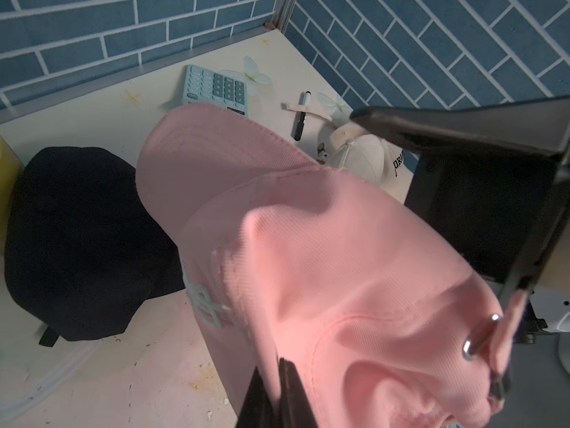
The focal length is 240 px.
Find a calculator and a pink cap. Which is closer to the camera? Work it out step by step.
Calculator: at (209, 86), depth ≈ 45.4 cm
Pink cap: at (323, 281), depth ≈ 9.2 cm
Depths: 9.2 < 45.4
Closer to the camera: pink cap
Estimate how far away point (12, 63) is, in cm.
31.0
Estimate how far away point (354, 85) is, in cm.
67.3
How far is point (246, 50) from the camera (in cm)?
56.4
